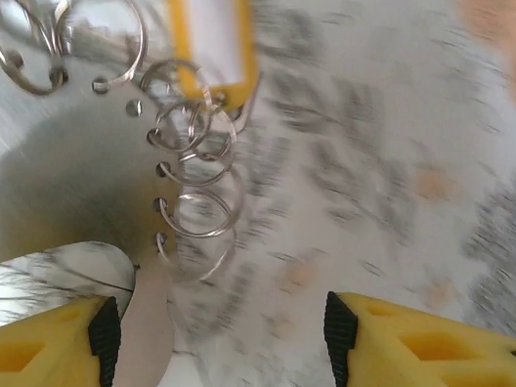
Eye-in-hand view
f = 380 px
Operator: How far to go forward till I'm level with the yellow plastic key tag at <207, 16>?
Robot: about 4.1 cm
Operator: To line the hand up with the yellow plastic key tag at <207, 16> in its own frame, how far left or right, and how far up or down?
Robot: left by 0.4 cm and up by 6.5 cm
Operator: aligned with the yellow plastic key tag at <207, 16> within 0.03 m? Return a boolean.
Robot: false
